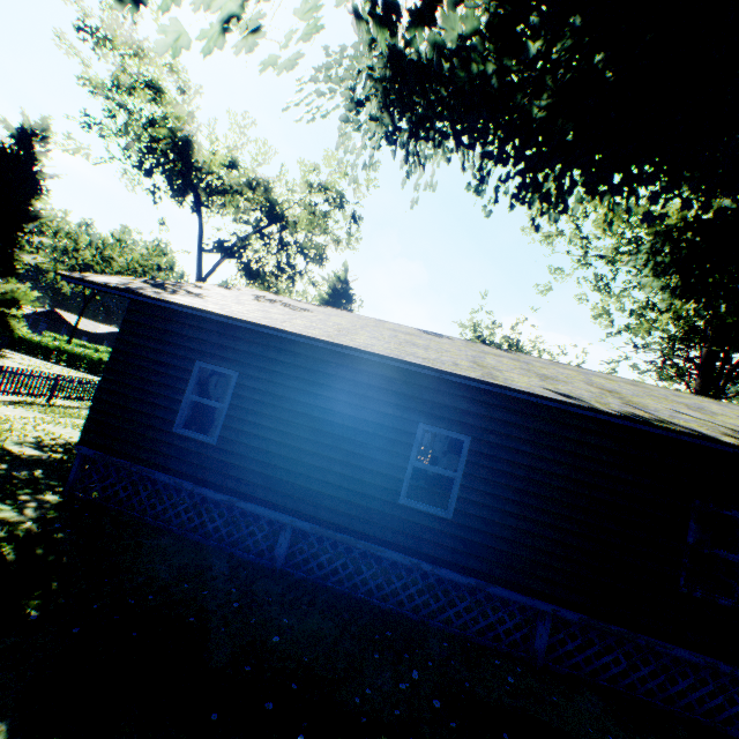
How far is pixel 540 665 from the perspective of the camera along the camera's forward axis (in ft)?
21.2

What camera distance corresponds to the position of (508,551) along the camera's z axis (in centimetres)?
681

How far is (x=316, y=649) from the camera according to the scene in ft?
17.4

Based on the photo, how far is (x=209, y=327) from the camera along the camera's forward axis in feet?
27.0

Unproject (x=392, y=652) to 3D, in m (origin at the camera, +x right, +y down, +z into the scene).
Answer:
(0.35, 4.38, 5.71)

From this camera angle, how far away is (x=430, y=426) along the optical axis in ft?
24.0

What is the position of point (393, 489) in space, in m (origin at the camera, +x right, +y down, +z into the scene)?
(0.46, 2.34, 7.22)

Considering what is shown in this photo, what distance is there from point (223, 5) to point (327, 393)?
6618 millimetres

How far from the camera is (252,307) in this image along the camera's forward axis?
28.1ft

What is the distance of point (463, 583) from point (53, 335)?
7312 centimetres

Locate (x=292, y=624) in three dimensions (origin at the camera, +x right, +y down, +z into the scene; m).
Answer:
(-1.19, 3.95, 5.74)

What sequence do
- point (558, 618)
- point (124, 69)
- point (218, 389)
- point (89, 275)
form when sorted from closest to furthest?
point (558, 618) < point (89, 275) < point (218, 389) < point (124, 69)

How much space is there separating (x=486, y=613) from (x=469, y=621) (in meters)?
1.54

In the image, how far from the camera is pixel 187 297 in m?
7.89

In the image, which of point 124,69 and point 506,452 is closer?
point 506,452

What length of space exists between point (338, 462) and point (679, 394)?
34.0 ft

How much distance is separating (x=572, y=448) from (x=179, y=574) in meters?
7.32

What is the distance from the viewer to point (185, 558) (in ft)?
22.3

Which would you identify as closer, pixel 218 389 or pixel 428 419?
pixel 428 419

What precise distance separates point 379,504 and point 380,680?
2.71 metres

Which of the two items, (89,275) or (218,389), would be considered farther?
(218,389)

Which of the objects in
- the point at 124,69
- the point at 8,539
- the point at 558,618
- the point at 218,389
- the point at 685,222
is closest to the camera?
the point at 8,539

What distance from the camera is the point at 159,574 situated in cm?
606
